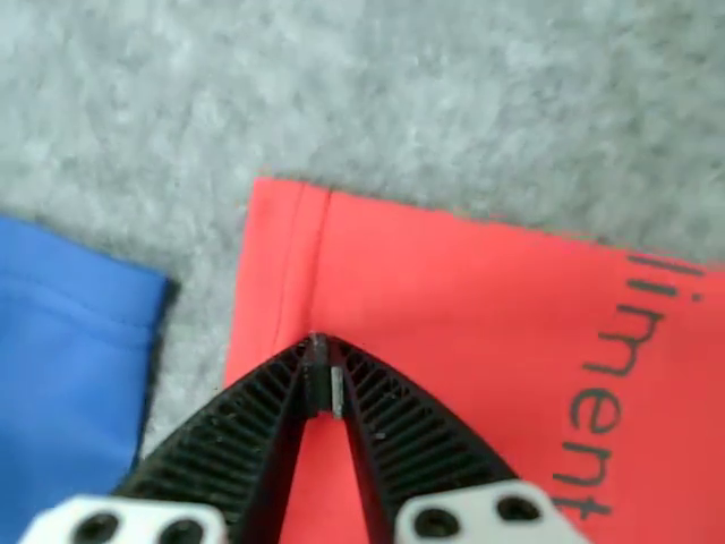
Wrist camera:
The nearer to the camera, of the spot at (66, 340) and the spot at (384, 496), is the spot at (384, 496).
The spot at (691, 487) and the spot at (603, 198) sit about 72 mm from each other.
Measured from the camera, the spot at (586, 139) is 118 mm away.
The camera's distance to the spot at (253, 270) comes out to 123 mm.
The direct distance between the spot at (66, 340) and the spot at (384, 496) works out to 86 mm.
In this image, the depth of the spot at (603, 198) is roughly 120 mm.
